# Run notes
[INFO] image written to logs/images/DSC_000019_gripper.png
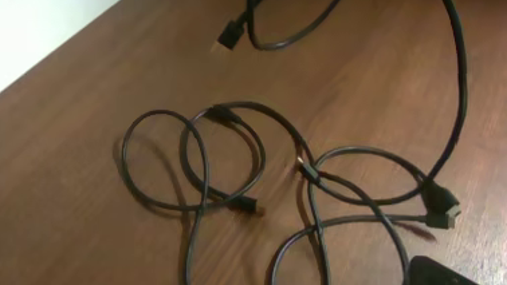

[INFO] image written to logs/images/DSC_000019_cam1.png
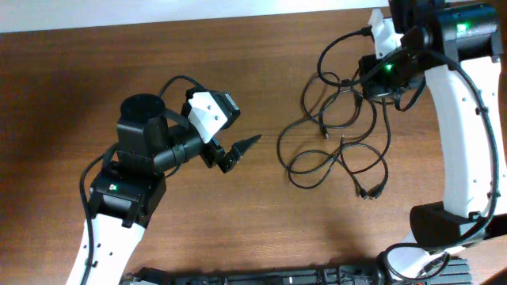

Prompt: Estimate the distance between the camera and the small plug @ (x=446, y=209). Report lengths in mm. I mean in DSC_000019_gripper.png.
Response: 447 millimetres.

